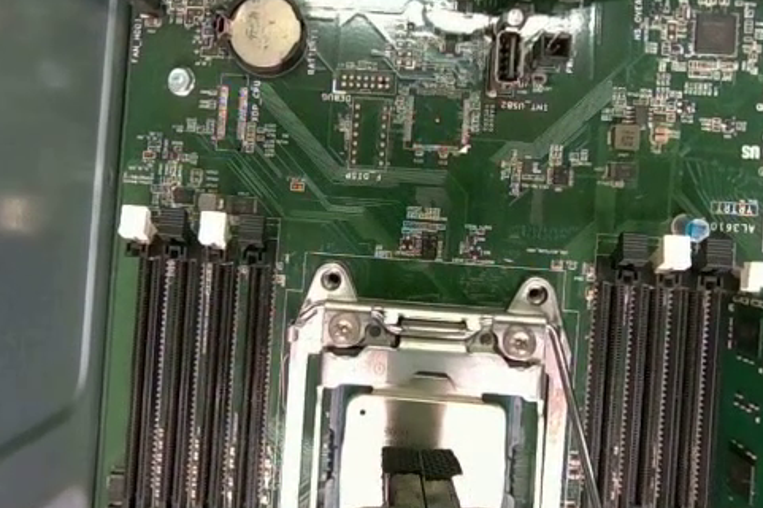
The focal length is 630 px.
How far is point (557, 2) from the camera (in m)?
0.173
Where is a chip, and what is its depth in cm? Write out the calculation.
Position in the image: (714, 27)
Endpoints: (695, 34), (736, 34)
Span in the image = 736 - 695 = 41 px
Actual span ≈ 1.1 cm
Distance from the camera = focal length · actual span / span in the image = 630 · 1.1 / 41 = 16.9 cm
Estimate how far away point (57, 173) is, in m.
0.153
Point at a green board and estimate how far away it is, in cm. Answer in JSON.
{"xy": [446, 189], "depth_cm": 17.3}
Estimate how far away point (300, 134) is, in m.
0.175
